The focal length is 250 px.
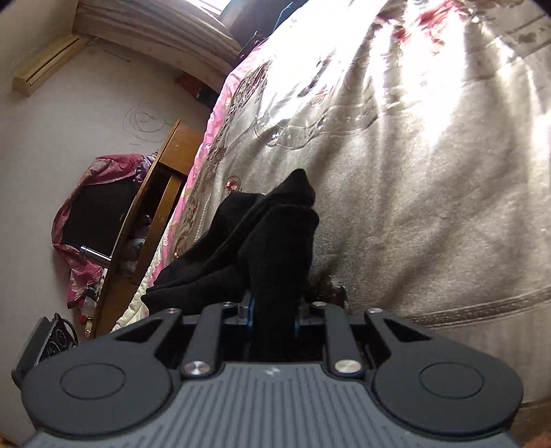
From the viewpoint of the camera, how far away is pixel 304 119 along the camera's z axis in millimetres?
281

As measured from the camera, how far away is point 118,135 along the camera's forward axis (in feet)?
5.47

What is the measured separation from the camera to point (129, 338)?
0.07 m

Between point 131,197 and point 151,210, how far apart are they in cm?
31.6

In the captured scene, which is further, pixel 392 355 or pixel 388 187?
pixel 388 187

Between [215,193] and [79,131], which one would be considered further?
[79,131]

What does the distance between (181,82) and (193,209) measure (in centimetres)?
218.4

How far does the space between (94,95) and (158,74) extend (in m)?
0.71

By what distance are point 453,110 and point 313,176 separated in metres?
0.13

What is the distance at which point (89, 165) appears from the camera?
1.46 m

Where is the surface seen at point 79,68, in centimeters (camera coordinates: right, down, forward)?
(-177.4, -151.2, 149.8)

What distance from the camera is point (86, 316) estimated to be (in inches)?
39.70

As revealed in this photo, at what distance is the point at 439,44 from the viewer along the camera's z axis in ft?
0.45

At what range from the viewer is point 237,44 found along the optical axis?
1706mm

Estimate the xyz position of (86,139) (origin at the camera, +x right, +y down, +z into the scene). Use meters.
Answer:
(-1.396, -0.698, 1.483)

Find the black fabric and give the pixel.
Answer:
(278, 247)

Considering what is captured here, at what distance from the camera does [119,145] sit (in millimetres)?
1653
